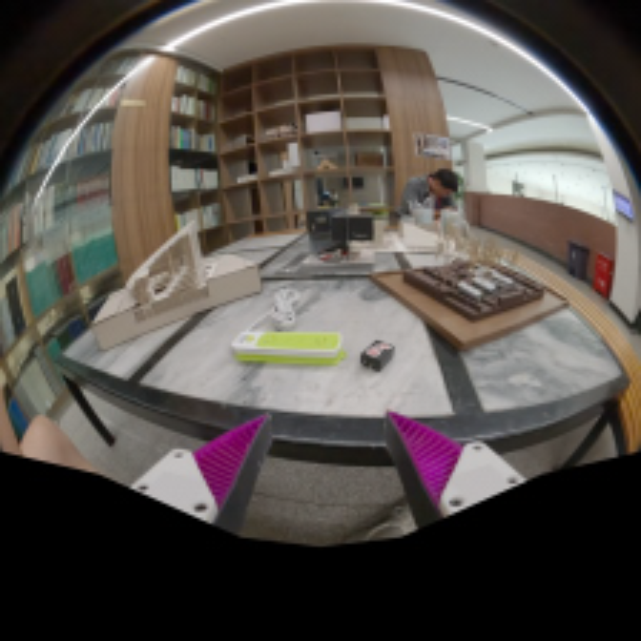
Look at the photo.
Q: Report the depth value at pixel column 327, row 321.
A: 55.3 cm
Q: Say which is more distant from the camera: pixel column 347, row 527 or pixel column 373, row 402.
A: pixel column 347, row 527
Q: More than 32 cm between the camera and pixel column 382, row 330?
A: yes
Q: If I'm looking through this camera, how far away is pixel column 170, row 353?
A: 47.4 cm
